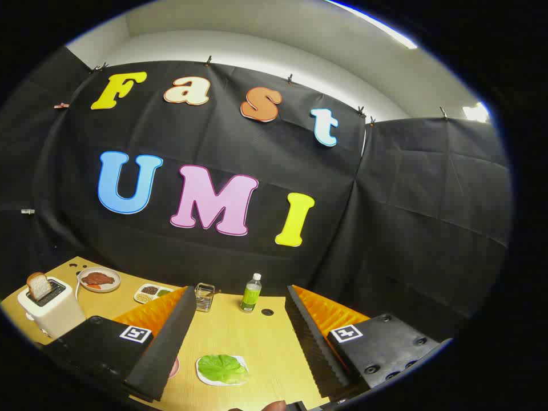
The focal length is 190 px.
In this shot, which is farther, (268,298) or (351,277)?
(351,277)

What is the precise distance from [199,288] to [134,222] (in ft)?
1.48

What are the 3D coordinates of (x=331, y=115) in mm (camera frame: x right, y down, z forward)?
(376, -633, 1000)

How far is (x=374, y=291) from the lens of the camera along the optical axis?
0.73 metres

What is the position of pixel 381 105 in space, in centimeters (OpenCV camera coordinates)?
(102.2, -102.4, 124.4)

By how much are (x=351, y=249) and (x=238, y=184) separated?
730 mm

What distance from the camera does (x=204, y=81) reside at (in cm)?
72.5

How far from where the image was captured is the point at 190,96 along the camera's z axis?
0.71m

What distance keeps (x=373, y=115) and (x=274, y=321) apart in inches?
66.67

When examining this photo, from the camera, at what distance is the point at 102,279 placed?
0.47 metres

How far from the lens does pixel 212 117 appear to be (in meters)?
0.75

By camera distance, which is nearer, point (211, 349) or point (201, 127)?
point (211, 349)

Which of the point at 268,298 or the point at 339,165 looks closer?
the point at 268,298

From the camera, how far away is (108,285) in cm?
46.4

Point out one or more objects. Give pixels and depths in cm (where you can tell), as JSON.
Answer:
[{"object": "small white tray", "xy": [201, 377]}, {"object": "wooden table", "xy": [240, 334], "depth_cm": 49.6}, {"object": "greens", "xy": [222, 368]}, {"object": "toaster", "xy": [51, 311]}]

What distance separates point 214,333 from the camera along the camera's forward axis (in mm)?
467

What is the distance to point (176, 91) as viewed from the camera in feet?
2.23

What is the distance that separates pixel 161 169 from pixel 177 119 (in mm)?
289
